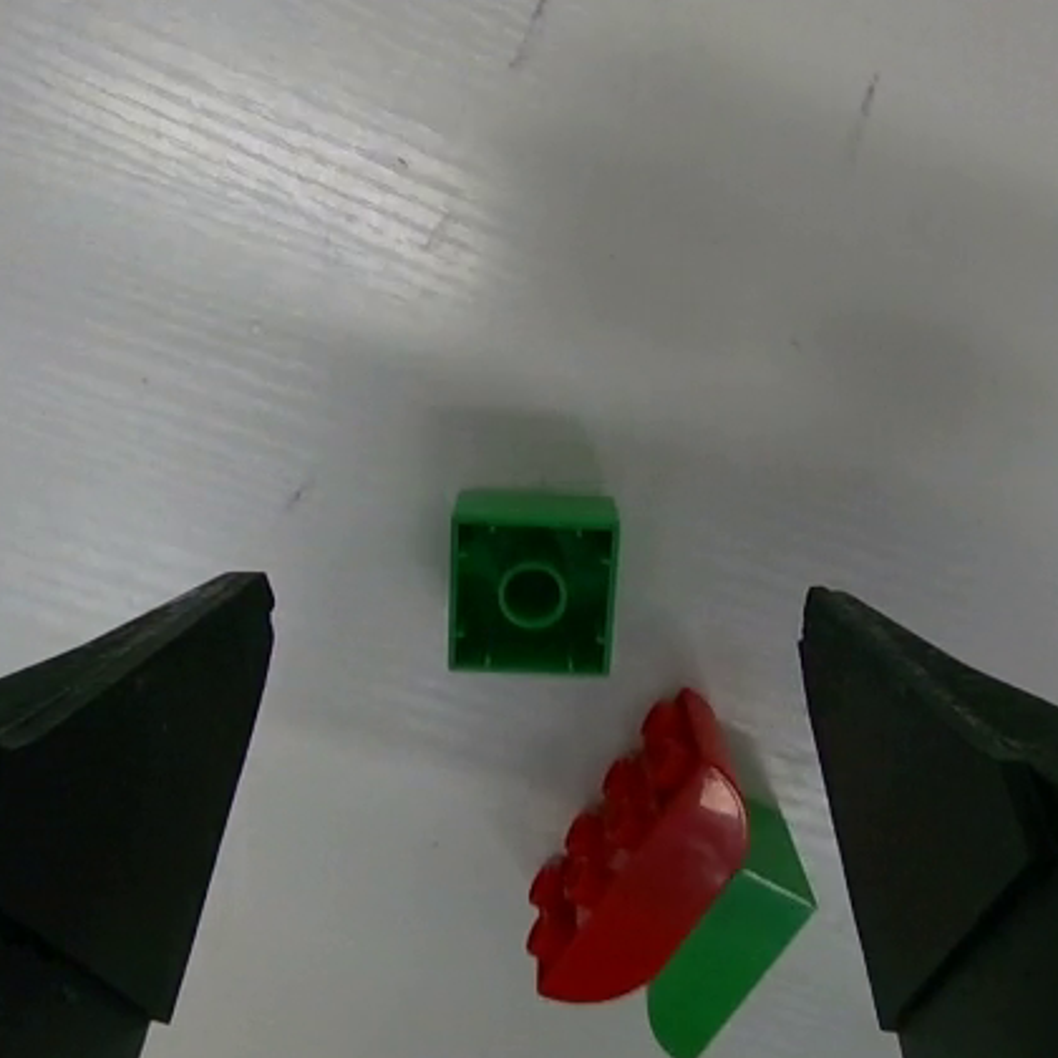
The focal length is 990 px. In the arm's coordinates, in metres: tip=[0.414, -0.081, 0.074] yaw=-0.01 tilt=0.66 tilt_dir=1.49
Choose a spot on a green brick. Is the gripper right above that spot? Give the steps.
Green brick: pixel (532, 585)
Where the gripper would land: (527, 538)
Error right in the image ≈ 0.001 m
Error up in the image ≈ -0.010 m
Image right, in the arm's axes = (cos(yaw), sin(yaw)) = (cos(-0.01), sin(-0.01)) = (1.000, -0.010)
Image up, in the arm's axes = (-sin(yaw), cos(yaw)) = (0.010, 1.000)
Move = error right × image right + error up × image up = 0.001 × (1.000, -0.010) + (-0.010) × (0.010, 1.000) = (0.001, -0.010) m
Target = tip + move = (0.414, -0.081) + (0.001, -0.010) = (0.415, -0.091) m
Distance to move = √(0.001² + (-0.010)²) = 0.010 m
Lined up (within 0.02 m)? 0.010 < 0.02, so yes
